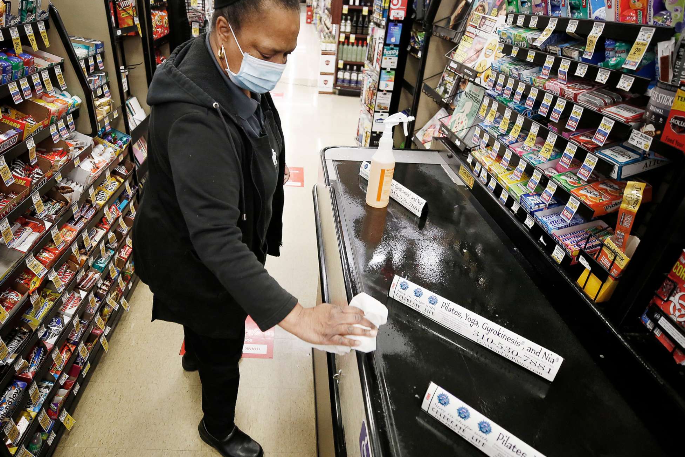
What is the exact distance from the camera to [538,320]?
1.23 m

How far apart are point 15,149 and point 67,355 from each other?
1094 mm

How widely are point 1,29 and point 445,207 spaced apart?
2.02m

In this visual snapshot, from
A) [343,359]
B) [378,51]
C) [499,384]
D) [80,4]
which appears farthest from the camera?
[378,51]

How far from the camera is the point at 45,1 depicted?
1.76m

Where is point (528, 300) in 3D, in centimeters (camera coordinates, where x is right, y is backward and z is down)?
(57, -130, 22)

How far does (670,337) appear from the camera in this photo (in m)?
1.03

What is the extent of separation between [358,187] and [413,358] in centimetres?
99

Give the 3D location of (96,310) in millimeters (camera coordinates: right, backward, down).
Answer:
(-1488, -2321, 493)

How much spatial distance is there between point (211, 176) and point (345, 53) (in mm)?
8226

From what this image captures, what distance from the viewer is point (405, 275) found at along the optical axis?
4.43ft

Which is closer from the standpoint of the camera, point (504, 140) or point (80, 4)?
point (504, 140)

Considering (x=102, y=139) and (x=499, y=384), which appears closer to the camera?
(x=499, y=384)

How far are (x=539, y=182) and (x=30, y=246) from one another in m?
2.16

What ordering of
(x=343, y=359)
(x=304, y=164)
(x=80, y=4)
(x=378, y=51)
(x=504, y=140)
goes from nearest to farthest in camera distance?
1. (x=343, y=359)
2. (x=504, y=140)
3. (x=80, y=4)
4. (x=378, y=51)
5. (x=304, y=164)

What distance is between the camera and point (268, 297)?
1.09m

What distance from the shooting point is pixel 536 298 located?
131 centimetres

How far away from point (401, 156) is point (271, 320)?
1407mm

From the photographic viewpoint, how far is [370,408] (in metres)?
0.93

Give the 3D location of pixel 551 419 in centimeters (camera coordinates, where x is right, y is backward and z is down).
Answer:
(46, -95, 42)

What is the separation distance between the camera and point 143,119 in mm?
3047

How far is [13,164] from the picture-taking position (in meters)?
1.72

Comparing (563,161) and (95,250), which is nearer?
(563,161)
